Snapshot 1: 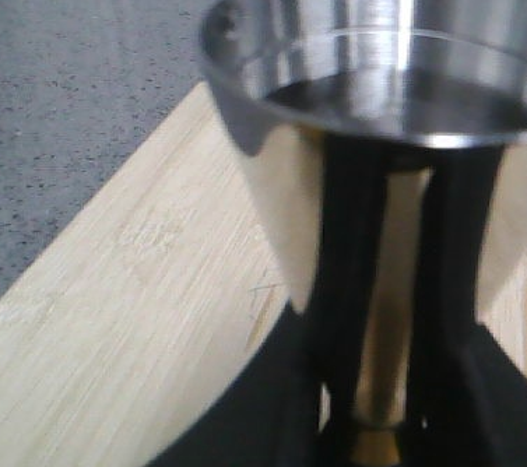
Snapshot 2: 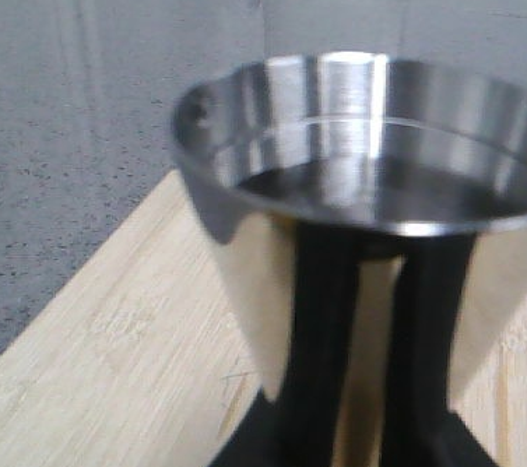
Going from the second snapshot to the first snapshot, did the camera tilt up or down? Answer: down
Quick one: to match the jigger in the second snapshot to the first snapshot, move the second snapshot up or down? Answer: up
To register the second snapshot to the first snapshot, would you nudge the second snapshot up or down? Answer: up
